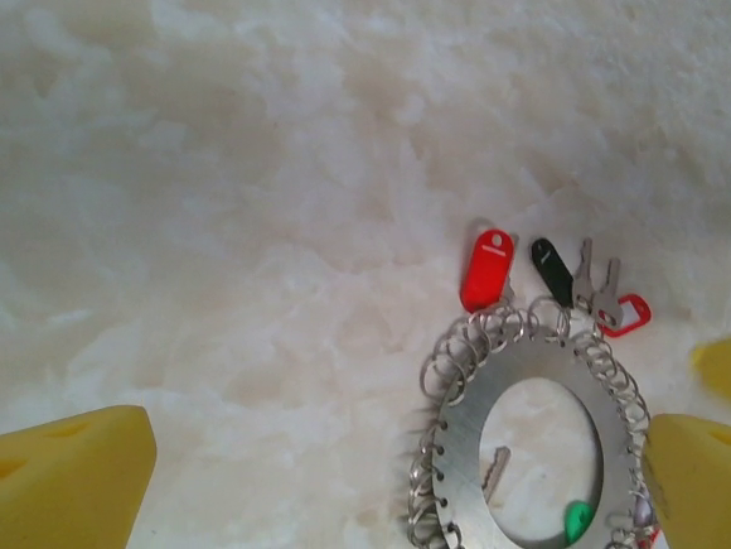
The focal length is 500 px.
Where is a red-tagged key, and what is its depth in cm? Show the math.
Location: (494, 249)
Endpoints: (476, 309), (500, 231)
Apparent size = sqrt((500 - 476)**2 + (309 - 231)**2) = 82 px
True size ~ 4.5 cm
Depth = focal length * true size / apparent size = 500 * 4.5 / 82 = 27.4 cm
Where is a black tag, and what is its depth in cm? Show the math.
Location: (547, 261)
Endpoints: (535, 241), (573, 303)
Apparent size = sqrt((573 - 535)**2 + (303 - 241)**2) = 73 px
True size ~ 4.6 cm
Depth = focal length * true size / apparent size = 500 * 4.6 / 73 = 31.5 cm
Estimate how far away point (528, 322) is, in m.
0.287
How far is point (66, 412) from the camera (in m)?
0.181
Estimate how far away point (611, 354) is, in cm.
31.1
